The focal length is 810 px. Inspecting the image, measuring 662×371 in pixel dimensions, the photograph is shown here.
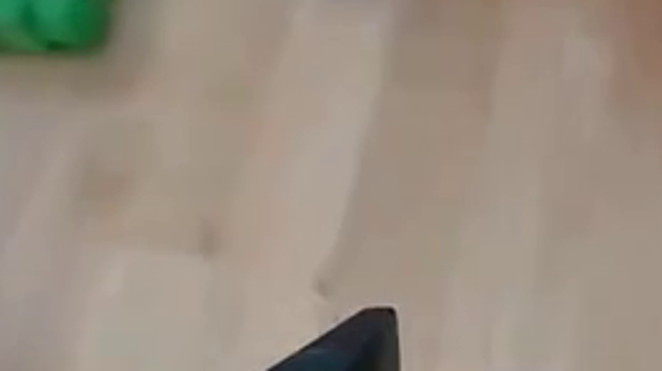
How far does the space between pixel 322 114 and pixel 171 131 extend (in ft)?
0.22

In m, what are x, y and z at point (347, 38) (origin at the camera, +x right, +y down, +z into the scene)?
(0.008, -0.062, 0.353)

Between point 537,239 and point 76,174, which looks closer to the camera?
point 537,239

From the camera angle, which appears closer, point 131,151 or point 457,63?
point 457,63

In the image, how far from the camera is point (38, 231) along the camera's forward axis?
365 mm

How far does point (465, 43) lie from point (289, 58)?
0.249 ft

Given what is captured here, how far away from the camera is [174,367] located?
0.32 metres

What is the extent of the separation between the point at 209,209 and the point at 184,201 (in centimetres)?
1.2

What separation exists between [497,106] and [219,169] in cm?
11.6

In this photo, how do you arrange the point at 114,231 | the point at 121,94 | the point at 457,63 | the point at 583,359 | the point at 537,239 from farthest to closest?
the point at 121,94
the point at 114,231
the point at 457,63
the point at 537,239
the point at 583,359

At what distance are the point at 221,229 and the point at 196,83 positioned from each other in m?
0.07

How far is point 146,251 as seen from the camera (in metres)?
0.34

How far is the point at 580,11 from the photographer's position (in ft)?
1.05

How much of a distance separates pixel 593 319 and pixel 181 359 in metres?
0.15

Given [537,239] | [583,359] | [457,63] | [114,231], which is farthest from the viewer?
[114,231]

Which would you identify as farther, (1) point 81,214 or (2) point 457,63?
(1) point 81,214

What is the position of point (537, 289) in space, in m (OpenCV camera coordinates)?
(0.073, 0.037, 0.281)

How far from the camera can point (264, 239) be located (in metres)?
0.33

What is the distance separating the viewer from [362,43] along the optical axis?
0.35 m

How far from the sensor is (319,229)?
1.051 feet

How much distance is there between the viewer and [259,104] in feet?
1.16

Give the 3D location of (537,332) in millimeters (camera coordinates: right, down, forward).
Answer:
(72, 51, 275)

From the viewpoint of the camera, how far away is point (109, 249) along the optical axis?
350mm
